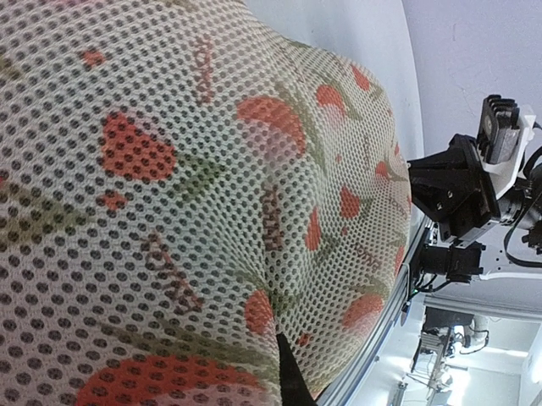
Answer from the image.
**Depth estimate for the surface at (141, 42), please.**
73 mm

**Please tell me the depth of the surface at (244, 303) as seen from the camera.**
75 mm

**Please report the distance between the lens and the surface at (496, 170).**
189 mm

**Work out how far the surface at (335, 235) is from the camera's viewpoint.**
137 mm

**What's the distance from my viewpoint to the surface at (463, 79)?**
530 mm

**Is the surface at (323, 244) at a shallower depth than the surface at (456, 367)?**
yes

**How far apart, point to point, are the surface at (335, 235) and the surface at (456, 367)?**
3095 mm

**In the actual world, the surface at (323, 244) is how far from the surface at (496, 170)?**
186 mm

